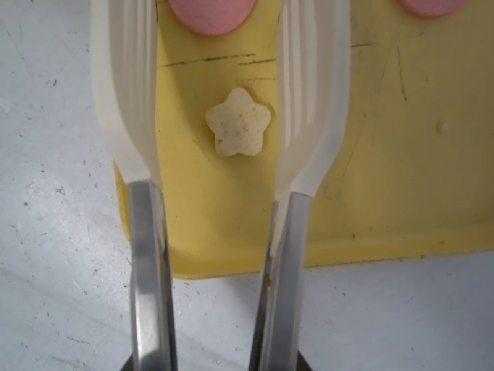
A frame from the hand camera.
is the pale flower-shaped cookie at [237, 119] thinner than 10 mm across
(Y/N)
N

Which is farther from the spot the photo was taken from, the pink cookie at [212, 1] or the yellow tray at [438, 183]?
the yellow tray

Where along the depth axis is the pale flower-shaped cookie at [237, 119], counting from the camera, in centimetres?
approximately 12 cm

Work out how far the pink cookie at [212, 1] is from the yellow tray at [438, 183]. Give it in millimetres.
approximately 144 mm

